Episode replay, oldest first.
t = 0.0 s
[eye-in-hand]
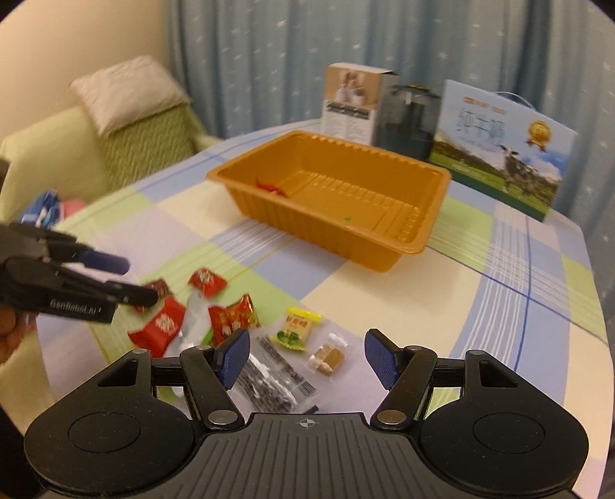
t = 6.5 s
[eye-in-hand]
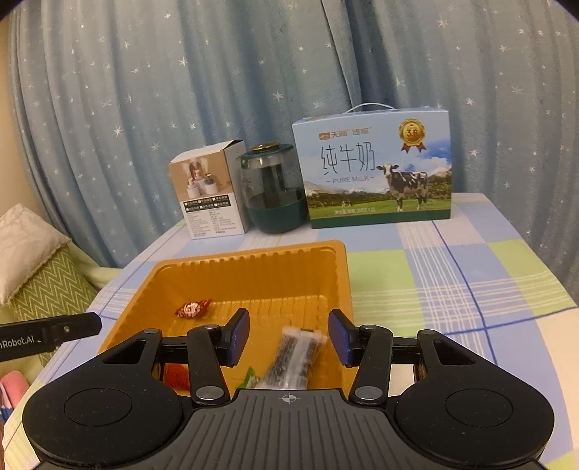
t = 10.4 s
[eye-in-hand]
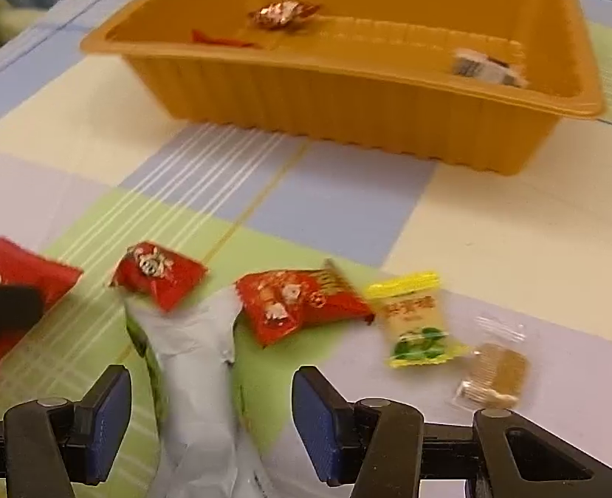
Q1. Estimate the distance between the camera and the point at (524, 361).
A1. 18.9 centimetres from the camera.

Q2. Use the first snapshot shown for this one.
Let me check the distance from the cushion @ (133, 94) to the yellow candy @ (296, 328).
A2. roughly 118.7 centimetres

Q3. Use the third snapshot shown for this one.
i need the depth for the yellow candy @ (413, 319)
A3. 20.5 centimetres, roughly.

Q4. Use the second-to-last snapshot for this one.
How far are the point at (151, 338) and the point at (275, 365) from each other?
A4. It's about 18.6 centimetres.

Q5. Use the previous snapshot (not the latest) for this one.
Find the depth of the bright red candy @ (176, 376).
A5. It's 22.9 centimetres away.

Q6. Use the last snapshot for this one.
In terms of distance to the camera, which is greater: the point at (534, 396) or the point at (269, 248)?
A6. The point at (269, 248) is more distant.

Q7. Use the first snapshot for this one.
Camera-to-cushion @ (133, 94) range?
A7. Its depth is about 84.9 centimetres.

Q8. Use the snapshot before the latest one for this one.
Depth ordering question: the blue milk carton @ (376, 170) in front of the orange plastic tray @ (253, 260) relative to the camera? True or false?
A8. False.

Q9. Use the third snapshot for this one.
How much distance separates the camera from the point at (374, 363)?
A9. 20.6 centimetres from the camera.

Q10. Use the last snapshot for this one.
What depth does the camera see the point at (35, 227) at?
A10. Looks like 26.9 centimetres.

